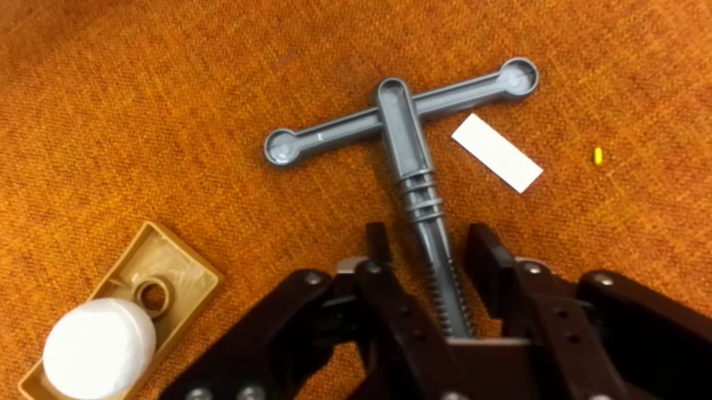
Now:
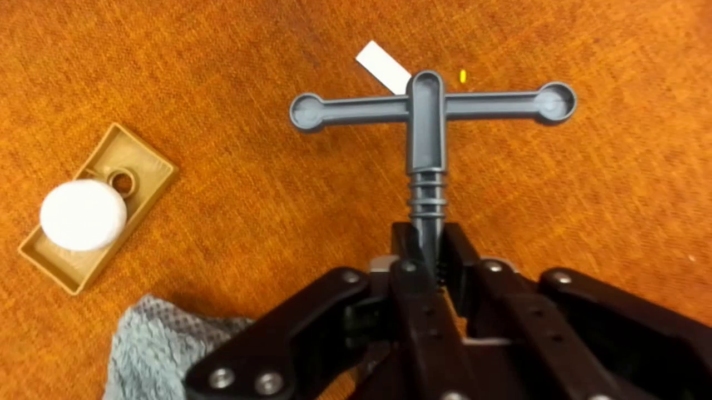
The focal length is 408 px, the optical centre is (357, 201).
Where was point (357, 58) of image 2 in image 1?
[455, 133]
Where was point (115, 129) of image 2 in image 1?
[148, 228]
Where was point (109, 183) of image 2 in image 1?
[136, 298]
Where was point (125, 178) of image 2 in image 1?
[157, 289]
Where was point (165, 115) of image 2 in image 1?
[210, 209]
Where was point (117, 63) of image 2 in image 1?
[155, 145]
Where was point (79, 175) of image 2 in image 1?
[100, 287]
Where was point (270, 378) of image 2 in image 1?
on the gripper
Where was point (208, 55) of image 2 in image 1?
[265, 134]
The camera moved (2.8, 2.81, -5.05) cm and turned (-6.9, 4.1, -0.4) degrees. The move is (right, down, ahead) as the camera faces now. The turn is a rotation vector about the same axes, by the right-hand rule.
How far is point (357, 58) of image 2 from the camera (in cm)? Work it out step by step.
Same point in image 1: (455, 133)
Lens distortion: small
Without the rotation = (455, 133) rotated by (6.9, -4.1, 0.4) degrees = (427, 83)
Shift in x = 427 − 357 = 70 px
Pixels from centre = 427 − 357 = 70 px
Depth = (focal length × move right − pixels from centre × move ahead) ÷ shift = (408 × 2.8 − 70 × (-5.05)) ÷ 70 = (1142.4 − (-353.5)) ÷ 70 = 1495.9 ÷ 70 = 21.4 cm
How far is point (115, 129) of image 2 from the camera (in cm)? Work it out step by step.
Same point in image 1: (148, 228)
Lens distortion: small
Without the rotation = (148, 228) rotated by (6.9, -4.1, 0.4) degrees = (110, 177)
Shift in y = 177 − 129 = 48 px
Pixels from centre = 177 − 201 = -24 px
Depth = (focal length × move down − pixels from centre × move ahead) ÷ shift = (408 × 2.81 − (-24) × (-5.05)) ÷ 48 = (1146.48 − 121.2) ÷ 48 = 1025.28 ÷ 48 = 21.4 cm
